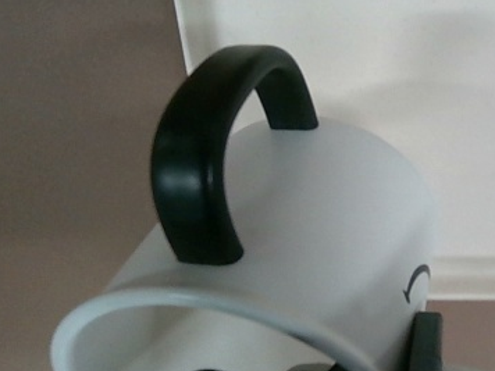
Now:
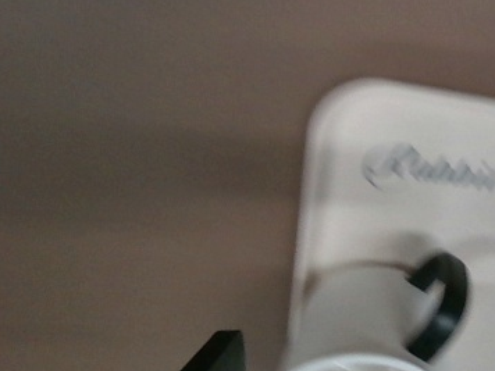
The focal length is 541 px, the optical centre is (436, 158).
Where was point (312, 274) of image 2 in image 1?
hidden
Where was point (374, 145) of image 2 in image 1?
out of view
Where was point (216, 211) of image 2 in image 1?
[72, 43]
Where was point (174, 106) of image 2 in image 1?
out of view
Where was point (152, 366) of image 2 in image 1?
[62, 263]
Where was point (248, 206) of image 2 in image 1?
[113, 29]
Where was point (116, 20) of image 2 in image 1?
out of view
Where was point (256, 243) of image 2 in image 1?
[140, 83]
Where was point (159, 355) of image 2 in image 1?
[66, 249]
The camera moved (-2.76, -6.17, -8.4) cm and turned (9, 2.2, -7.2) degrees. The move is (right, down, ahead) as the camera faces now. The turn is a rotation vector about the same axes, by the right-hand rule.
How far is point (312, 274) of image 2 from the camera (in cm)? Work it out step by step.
In image 1: hidden, so can't triangulate
Estimated depth ≈ 31.4 cm
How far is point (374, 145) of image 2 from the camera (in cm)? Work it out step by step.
In image 1: out of view, so can't triangulate
Estimated depth ≈ 28.7 cm
